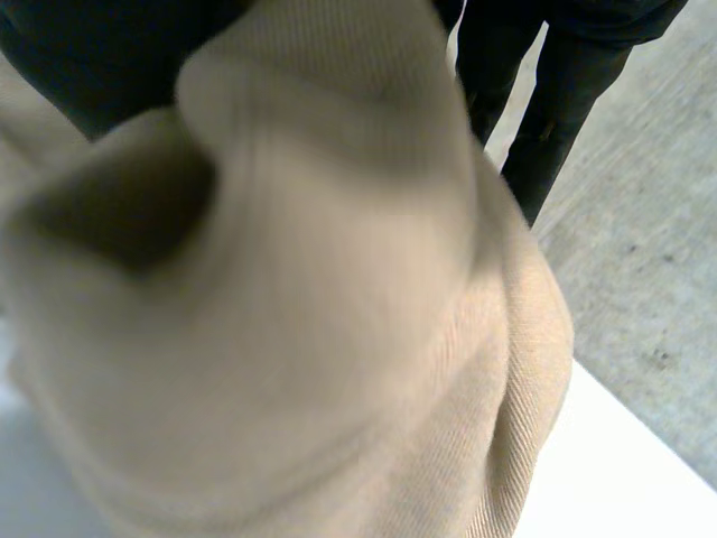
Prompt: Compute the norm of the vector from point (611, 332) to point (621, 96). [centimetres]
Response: Point (611, 332) and point (621, 96) sit about 30 centimetres from each other.

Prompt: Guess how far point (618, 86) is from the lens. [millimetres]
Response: From where the picture was taken, point (618, 86) is about 567 millimetres away.

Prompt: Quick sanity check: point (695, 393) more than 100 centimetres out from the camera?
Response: nope

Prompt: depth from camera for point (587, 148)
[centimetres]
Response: The camera is separated from point (587, 148) by 58 centimetres.

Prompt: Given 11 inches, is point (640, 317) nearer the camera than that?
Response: nope

